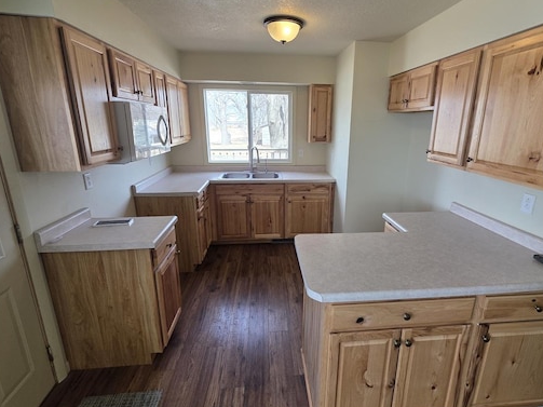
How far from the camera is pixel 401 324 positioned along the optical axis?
4.30ft

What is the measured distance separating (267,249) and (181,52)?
278cm

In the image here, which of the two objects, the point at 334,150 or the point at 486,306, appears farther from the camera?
the point at 334,150

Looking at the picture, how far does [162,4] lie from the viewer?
213cm

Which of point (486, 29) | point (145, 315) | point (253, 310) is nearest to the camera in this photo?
point (486, 29)

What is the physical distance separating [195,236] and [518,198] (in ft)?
9.50

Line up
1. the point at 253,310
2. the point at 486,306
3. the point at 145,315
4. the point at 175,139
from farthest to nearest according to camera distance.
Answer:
the point at 175,139, the point at 253,310, the point at 145,315, the point at 486,306

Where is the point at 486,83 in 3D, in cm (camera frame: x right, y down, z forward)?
(127, -71, 151)

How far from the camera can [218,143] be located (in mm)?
4227

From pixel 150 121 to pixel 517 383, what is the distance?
9.77 feet

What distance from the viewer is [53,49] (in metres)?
1.52

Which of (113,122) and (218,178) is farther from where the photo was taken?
(218,178)

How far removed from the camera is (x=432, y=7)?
1897mm

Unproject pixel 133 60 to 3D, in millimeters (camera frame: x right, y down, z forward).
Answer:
(-1103, -1156, 2324)

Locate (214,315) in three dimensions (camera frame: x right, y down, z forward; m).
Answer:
(-0.49, 0.99, 2.56)

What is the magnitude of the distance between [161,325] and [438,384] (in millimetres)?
1754

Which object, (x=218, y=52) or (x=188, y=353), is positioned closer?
(x=188, y=353)

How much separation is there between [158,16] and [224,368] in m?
2.82

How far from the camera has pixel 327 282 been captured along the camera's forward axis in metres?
1.31

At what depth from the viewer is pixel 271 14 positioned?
223cm

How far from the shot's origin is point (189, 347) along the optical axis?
2.23m

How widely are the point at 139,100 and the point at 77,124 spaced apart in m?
0.85

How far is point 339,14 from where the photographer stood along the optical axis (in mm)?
2137
